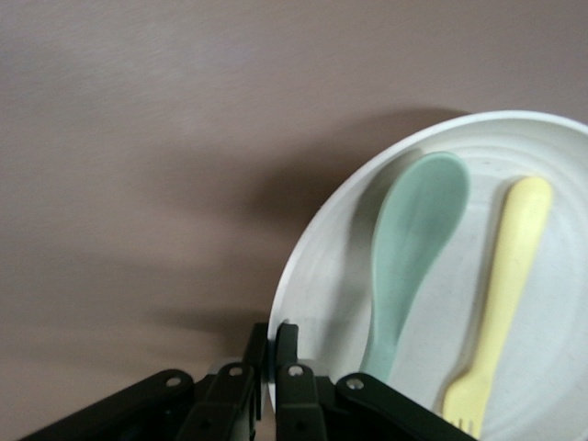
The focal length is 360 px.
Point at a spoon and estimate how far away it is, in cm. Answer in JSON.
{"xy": [413, 239], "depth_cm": 16.3}
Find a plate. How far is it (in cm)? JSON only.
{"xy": [322, 294], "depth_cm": 16.7}
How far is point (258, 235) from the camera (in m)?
0.166
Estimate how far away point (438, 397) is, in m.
0.197
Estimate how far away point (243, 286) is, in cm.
17.1
